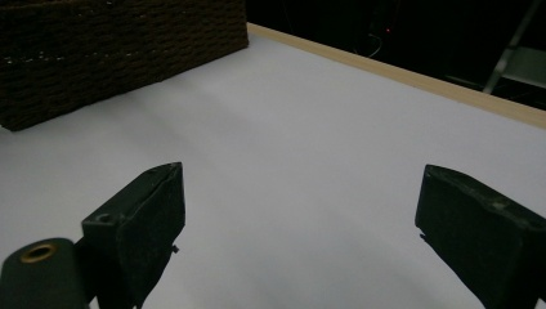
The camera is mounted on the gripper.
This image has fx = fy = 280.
The depth of point (424, 83) is 17.6 inches.
Of the pair point (188, 204) and point (496, 126), the one farther out is point (496, 126).
In terms of distance to the camera, between point (97, 14) and point (345, 262) the larger belongs to point (97, 14).
In camera coordinates, point (345, 265) has a depth of 8.0 inches.
Going straight from point (345, 262) to point (496, 126) covers 10.3 inches.
From the lens, point (433, 117) is about 13.4 inches away.
The estimated distance from point (433, 117) to point (424, 83) is 5.4 inches.
